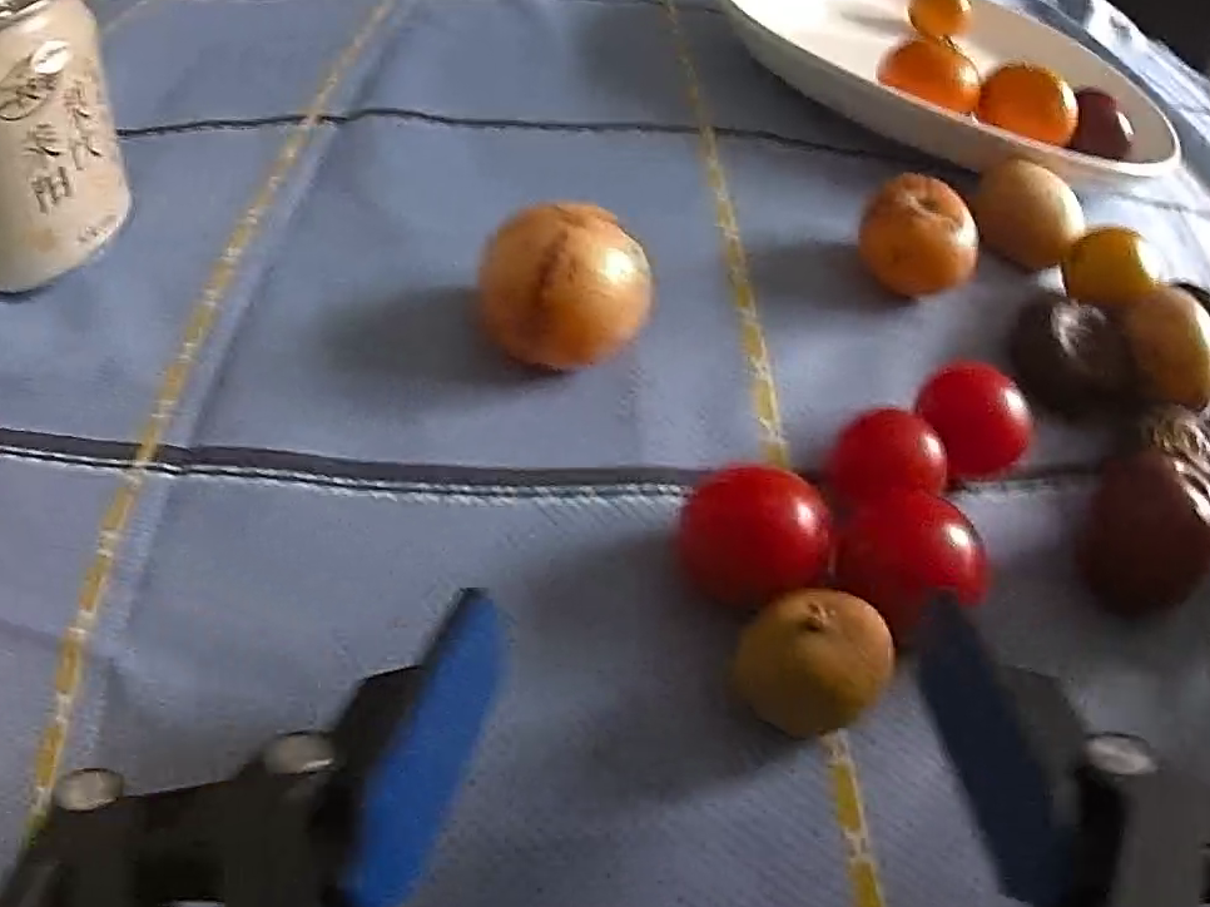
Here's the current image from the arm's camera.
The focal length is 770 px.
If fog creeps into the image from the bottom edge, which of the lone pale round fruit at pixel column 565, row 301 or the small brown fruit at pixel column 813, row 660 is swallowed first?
the small brown fruit

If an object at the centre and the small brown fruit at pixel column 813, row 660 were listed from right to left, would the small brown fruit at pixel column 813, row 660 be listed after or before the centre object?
before

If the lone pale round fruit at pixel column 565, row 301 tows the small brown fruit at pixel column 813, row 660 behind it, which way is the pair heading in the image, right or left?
left

